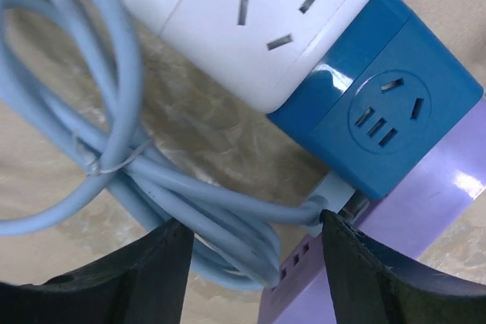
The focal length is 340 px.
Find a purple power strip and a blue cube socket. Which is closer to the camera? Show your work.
Purple power strip: pixel (405, 221), depth ~ 14.4 cm
Blue cube socket: pixel (389, 91), depth ~ 11.8 cm
Depths: 11.8 < 14.4
Closer: blue cube socket
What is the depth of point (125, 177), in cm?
12.8
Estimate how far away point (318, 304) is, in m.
0.16
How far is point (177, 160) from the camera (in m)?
0.18
